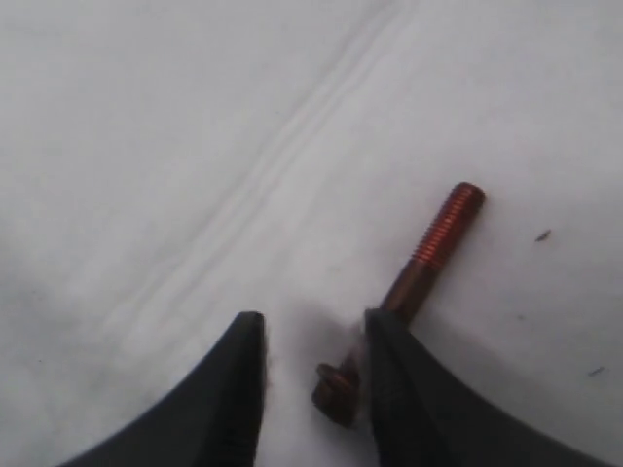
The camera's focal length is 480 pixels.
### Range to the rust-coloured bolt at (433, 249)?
13.9 centimeters or so.

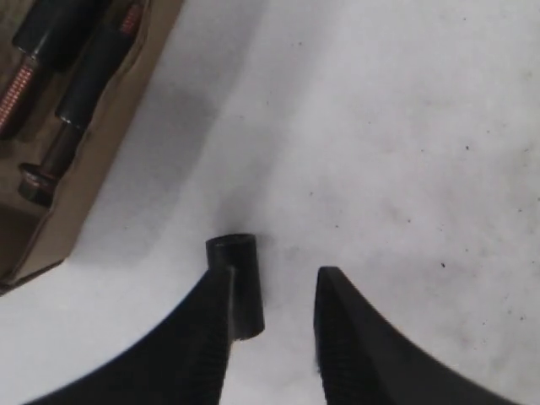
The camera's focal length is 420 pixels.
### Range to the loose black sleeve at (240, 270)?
14.3 centimeters or so.

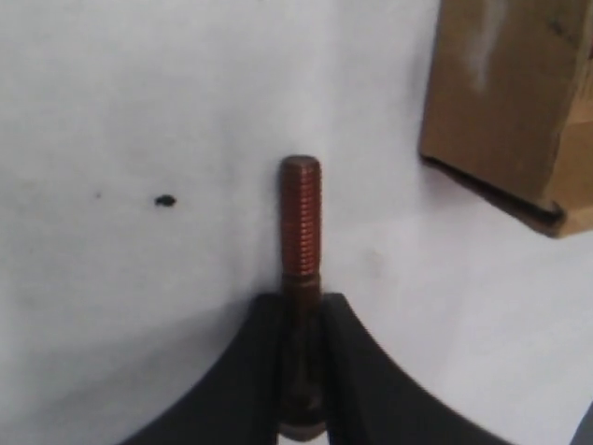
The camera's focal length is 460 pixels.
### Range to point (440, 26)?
10.1 centimeters or so.

